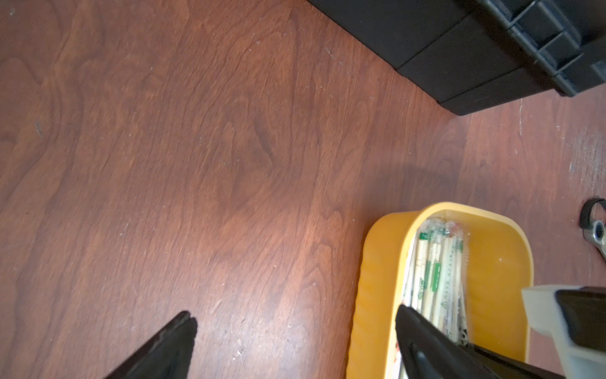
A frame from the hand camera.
Give me the direct distance from the surface at (398,41) to the surface at (519,261).
A: 62.8 inches
B: 9.1 inches
C: 17.4 inches
D: 33.0 inches
Answer: B: 9.1 inches
The surface at (239,357): more than 20 inches from the lens or not?
A: Yes
B: No
Answer: B: No
the surface at (145,243) or the surface at (519,261) nearer to camera
A: the surface at (519,261)
B: the surface at (145,243)
Answer: B: the surface at (145,243)
The surface at (398,41) nearer to the lens than the surface at (466,305)?
A: No
B: Yes
Answer: B: Yes
From this vantage point, how far off is the surface at (293,282)?
A: 7.8 inches
B: 4.4 inches
Answer: A: 7.8 inches
5 inches — is the surface at (461,76) closer than that to the camera?
A: Yes
B: No
Answer: B: No
What is the distance between the surface at (239,357) and the surface at (145,243), measured point to point?
A: 4.6 inches
B: 9.7 inches
C: 2.2 inches
Answer: A: 4.6 inches
